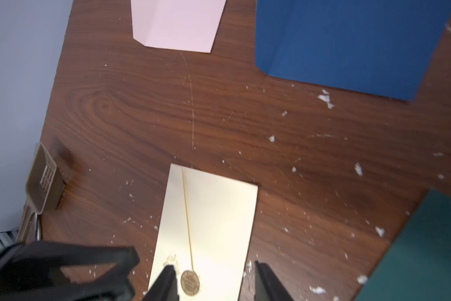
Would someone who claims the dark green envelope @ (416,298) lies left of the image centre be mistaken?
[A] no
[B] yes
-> B
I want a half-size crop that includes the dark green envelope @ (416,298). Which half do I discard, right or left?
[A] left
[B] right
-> A
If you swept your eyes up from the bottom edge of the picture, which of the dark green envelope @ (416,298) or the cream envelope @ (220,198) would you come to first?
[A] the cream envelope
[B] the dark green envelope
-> B
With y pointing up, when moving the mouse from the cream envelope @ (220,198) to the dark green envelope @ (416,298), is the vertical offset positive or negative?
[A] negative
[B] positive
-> A
